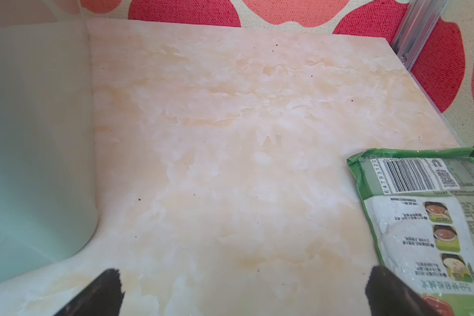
**Question:** Give me the fingertip distance to the green snack packet. Report lengths in cm.
**Answer:** 16.9

